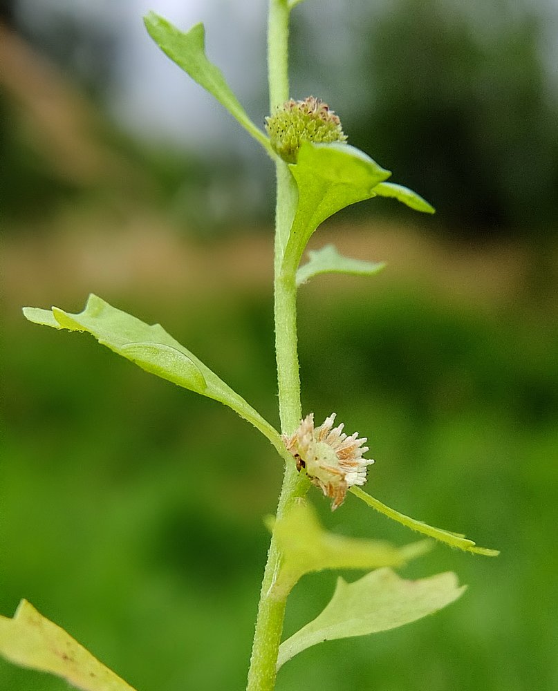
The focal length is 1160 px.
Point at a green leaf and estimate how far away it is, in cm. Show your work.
Pixel: (152, 354)
Endpoints: (23, 309), (291, 458)
Size in pixels = √((291 − 23)² + (458 − 309)²) = 307 px
Real size ≈ 1.4 cm
Depth = focal length × real size ÷ size in pixels = 1160 × 1.4 ÷ 307 = 5.3 cm
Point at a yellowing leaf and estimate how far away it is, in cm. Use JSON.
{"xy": [373, 607], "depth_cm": 5.5}
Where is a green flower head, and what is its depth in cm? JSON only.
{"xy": [302, 126], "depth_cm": 5.8}
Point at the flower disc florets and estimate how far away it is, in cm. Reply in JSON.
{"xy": [329, 457], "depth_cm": 5.1}
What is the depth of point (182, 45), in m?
0.063
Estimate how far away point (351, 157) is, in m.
0.047
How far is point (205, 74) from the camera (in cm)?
6.2
